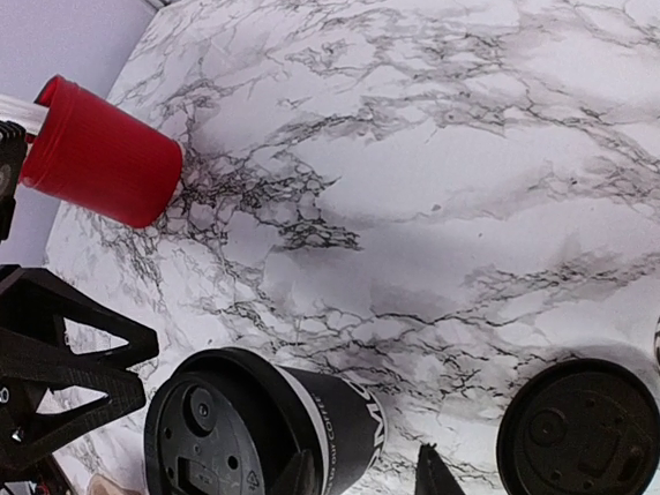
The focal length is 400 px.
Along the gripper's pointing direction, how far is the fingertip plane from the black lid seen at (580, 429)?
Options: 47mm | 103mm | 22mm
47mm
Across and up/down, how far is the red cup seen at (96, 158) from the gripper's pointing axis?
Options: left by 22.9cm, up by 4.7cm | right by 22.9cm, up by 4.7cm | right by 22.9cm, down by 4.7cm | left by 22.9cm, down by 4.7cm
left by 22.9cm, up by 4.7cm
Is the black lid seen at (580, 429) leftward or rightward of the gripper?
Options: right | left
right
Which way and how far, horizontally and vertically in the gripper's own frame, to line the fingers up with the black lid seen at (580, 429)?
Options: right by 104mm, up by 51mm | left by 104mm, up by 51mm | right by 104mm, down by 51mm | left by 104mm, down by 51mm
right by 104mm, down by 51mm
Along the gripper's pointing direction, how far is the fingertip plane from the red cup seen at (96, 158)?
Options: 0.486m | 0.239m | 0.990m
0.239m
